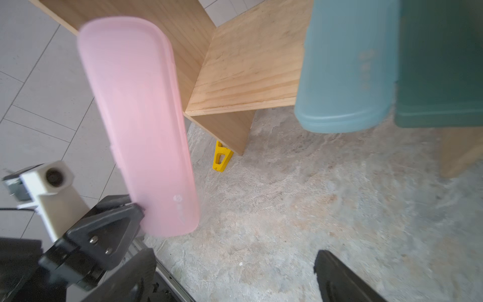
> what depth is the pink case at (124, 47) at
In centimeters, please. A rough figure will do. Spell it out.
Fourteen centimetres
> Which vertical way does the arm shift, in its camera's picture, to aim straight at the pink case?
Up
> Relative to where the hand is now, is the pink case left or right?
Left
